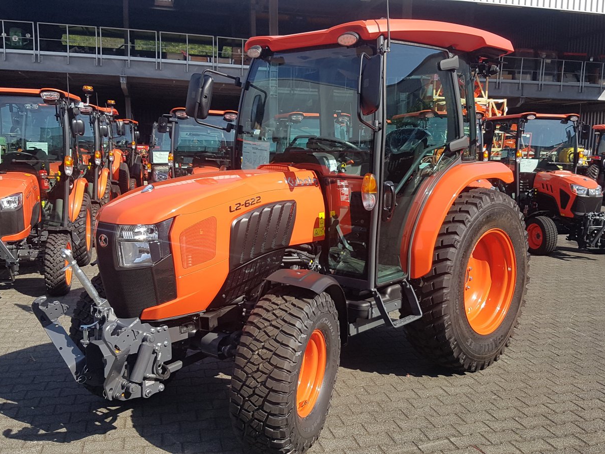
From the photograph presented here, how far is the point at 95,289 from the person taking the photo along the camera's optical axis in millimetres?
3155

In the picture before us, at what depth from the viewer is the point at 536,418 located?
11.6 feet

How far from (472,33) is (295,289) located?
217cm

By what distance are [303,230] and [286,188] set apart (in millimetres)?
283

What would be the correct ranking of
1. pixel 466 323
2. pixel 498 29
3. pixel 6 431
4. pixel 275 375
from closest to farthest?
pixel 275 375, pixel 6 431, pixel 466 323, pixel 498 29

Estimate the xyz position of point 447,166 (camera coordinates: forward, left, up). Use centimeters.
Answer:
(420, -105, 44)

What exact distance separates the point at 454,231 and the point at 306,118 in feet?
4.07

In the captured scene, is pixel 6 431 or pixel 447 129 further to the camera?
pixel 447 129

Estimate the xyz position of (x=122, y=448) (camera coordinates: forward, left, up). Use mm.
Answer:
(3215, 966, -1191)

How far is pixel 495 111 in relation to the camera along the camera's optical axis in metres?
14.8

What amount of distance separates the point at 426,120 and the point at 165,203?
6.38 feet

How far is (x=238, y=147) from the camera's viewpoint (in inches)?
165

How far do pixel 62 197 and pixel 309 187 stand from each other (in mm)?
4690

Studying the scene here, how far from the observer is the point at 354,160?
369cm

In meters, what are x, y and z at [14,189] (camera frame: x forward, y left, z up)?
(6.47, 3.08, 0.40)

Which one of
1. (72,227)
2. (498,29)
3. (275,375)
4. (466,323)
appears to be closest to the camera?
(275,375)

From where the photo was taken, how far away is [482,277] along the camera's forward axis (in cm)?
466

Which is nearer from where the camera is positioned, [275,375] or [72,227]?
[275,375]

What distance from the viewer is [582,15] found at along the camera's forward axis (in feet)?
81.6

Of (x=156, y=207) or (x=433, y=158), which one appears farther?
(x=433, y=158)

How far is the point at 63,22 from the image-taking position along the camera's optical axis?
2639 centimetres

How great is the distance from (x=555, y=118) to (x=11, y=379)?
385 inches

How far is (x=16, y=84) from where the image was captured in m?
23.1
